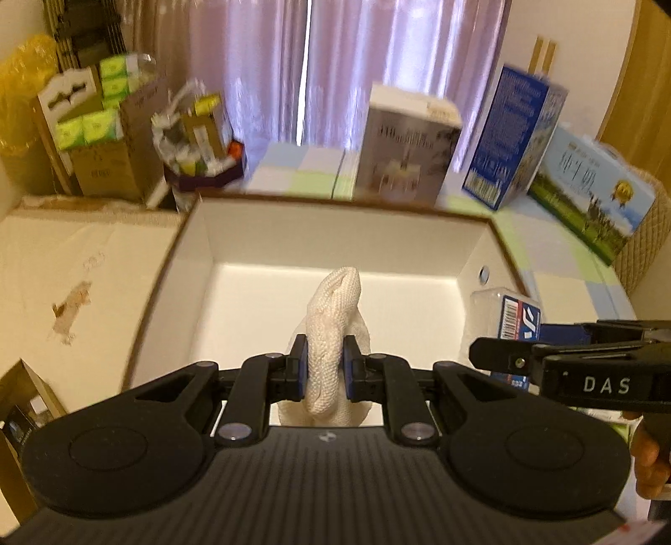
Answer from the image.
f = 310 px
[request] Which lies at the greater depth: the white box at 234,234 or the spot at 390,499?
[reply] The white box at 234,234.
[request] camera distance: the spot at 414,182 less than the white sock at 334,327?
[reply] Nope.
[request] What's the range from the camera to the spot at 129,58? A rough figure will do. Spell it out.
[reply] Eighty centimetres.
[request] the spot at 115,307 further than 50 centimetres from cam
[reply] Yep.
[request] is the spot at 501,256 behind the spot at 87,345 depth-wise
[reply] Nope.
[request] Find the depth of the spot at 88,303. A rough figure will do. Spell it out.
[reply] Sixty centimetres.
